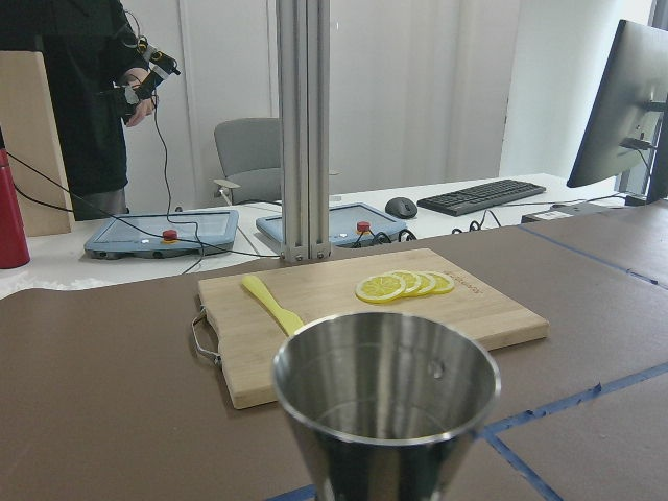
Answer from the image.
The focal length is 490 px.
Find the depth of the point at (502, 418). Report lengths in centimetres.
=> It's about 39.4 cm away.
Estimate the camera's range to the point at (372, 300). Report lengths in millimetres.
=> Maybe 542 mm.
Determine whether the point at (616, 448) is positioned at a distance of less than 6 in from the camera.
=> nope
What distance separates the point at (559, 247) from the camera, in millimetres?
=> 765 mm or so.
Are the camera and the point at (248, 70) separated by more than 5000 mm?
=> nope
